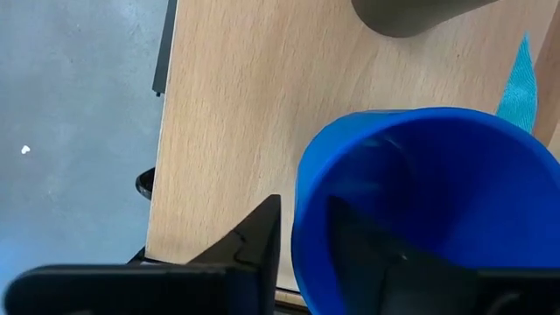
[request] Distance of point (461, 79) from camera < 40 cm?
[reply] yes
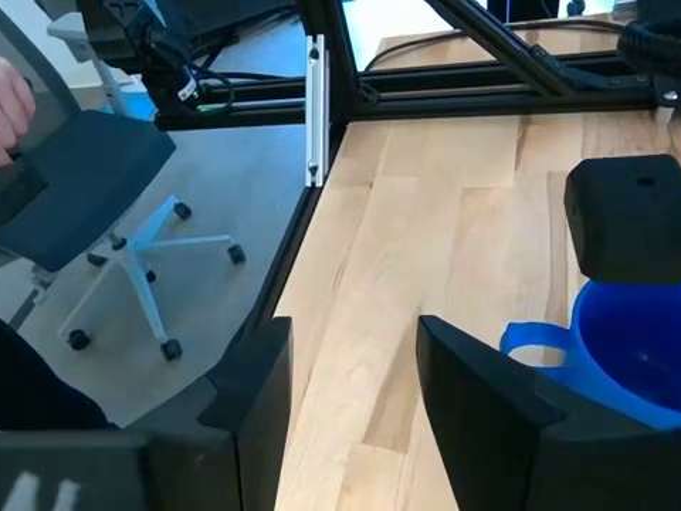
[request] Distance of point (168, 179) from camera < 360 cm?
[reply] yes
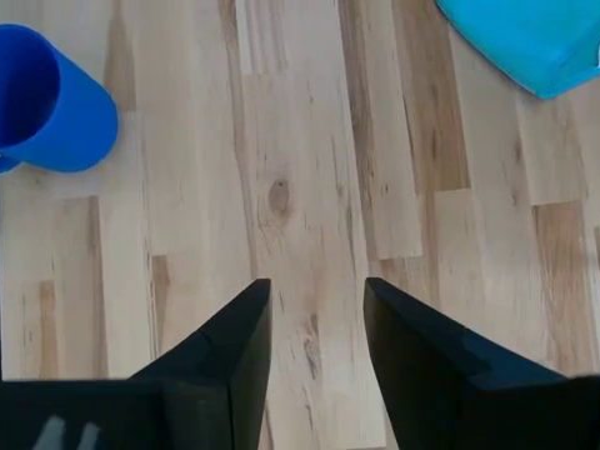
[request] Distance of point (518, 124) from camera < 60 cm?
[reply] yes
